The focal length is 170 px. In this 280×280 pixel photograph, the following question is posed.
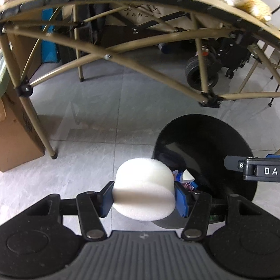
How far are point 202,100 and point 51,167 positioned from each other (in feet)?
1.662

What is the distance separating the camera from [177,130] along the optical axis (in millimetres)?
348

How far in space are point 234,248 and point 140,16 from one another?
79.8cm

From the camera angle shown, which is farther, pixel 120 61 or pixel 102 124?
pixel 102 124

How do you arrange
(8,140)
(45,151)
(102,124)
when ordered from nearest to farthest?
(8,140) → (45,151) → (102,124)

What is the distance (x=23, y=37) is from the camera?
556mm

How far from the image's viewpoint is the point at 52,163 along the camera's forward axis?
1.721 feet

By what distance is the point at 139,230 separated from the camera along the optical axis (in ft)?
1.457

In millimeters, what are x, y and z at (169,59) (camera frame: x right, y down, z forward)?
(181, -512, 965)

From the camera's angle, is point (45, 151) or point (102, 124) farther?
point (102, 124)

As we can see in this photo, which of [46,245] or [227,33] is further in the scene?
[227,33]

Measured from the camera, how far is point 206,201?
85mm

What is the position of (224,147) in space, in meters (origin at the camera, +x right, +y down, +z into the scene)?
(0.202, 0.018, 0.366)

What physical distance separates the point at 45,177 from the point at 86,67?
63.7 centimetres

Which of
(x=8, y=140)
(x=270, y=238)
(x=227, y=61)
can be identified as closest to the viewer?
(x=270, y=238)

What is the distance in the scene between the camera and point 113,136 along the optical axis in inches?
24.10

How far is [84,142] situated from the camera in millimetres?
585

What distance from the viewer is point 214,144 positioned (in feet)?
1.254

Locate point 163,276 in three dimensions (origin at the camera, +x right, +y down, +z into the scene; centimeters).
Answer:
(0.7, 4.0, 3.7)

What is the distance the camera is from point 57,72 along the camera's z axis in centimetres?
26.6

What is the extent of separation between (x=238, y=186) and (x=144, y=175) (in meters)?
0.295

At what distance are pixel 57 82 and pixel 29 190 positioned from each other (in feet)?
1.825

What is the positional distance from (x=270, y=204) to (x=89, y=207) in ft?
2.501
